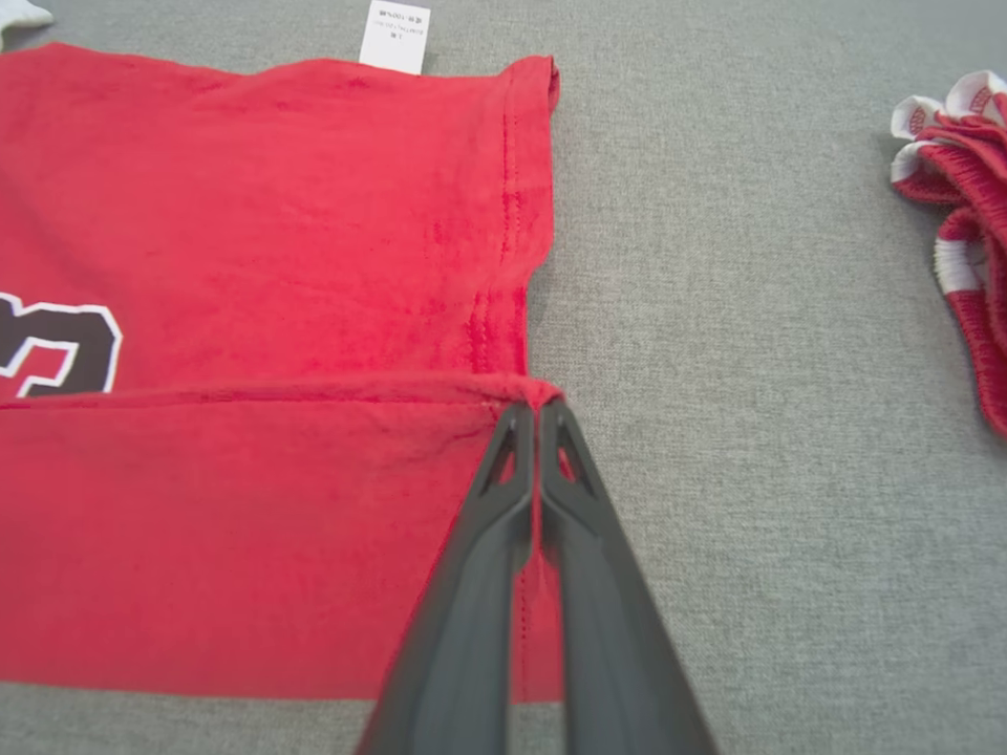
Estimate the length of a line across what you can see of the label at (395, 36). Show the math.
Real span ≈ 2.6 cm
Opposite edges: (365, 30), (425, 42)
Span in pixels = √((425 − 365)² + (42 − 30)²) = 61 px
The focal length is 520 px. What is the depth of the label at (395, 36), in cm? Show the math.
Distance = focal length × real span ÷ span in pixels = 520 × 2.6 ÷ 61 = 22.2 cm
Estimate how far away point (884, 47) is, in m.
0.270
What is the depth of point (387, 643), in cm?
13.9
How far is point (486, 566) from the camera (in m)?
0.069
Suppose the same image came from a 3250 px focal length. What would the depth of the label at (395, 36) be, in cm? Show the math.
Distance = focal length × real span ÷ span in pixels = 3250 × 2.6 ÷ 61 = 138.5 cm
